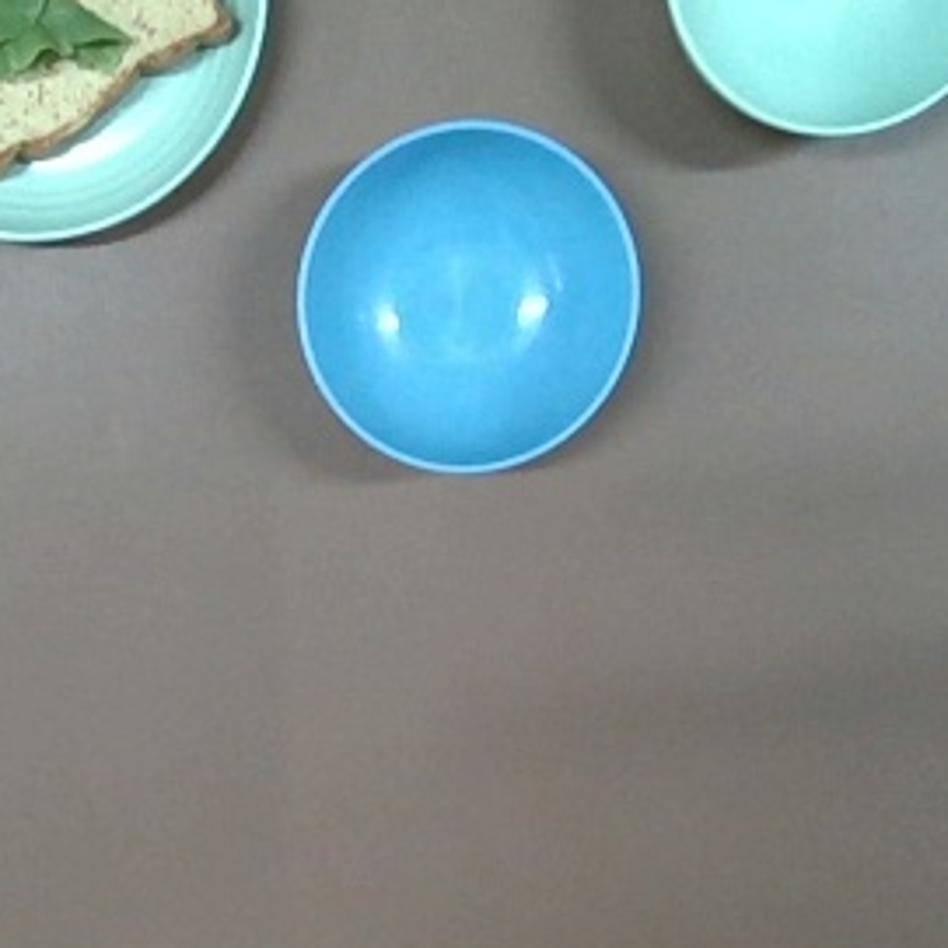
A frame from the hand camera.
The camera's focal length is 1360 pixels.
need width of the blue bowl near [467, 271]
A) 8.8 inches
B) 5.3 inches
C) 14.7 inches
B)
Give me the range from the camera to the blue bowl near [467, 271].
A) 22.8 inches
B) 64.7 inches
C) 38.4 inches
A)
